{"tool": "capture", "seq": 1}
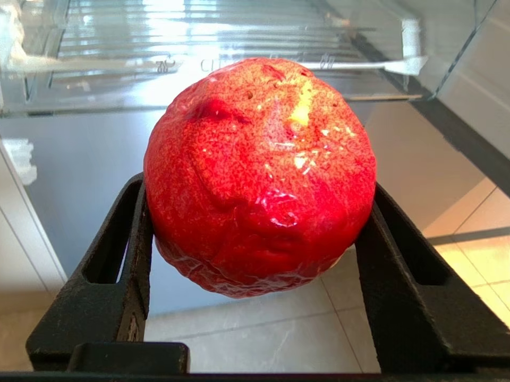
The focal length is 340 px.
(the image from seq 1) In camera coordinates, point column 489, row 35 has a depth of 14 inches.
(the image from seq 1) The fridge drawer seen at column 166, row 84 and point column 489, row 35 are 12 inches apart.
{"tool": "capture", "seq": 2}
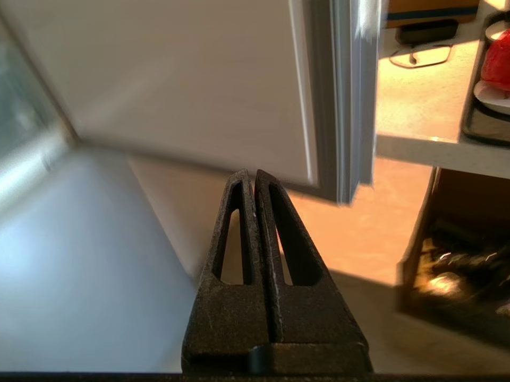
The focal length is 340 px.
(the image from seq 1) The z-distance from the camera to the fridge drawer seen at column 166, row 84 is 12 inches.
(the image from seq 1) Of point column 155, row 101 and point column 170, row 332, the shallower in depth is point column 155, row 101.
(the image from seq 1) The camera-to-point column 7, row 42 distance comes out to 11 inches.
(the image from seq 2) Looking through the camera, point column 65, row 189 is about 27 inches away.
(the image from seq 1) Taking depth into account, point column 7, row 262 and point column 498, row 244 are 65 inches apart.
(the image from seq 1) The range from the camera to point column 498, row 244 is 55 inches.
